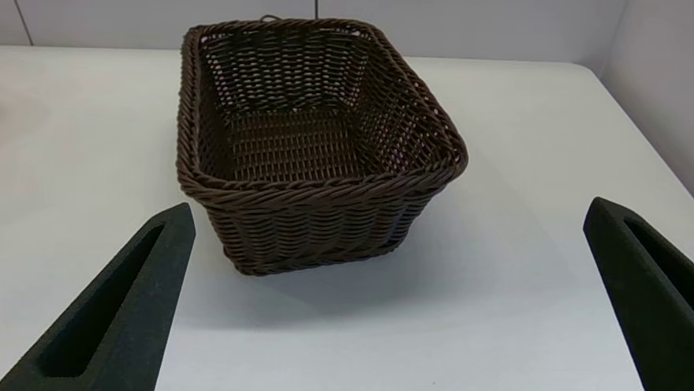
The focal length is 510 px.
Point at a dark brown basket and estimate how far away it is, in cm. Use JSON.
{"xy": [321, 149], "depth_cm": 52.0}
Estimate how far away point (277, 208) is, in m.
0.32
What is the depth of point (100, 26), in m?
0.70
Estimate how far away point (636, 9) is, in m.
0.64
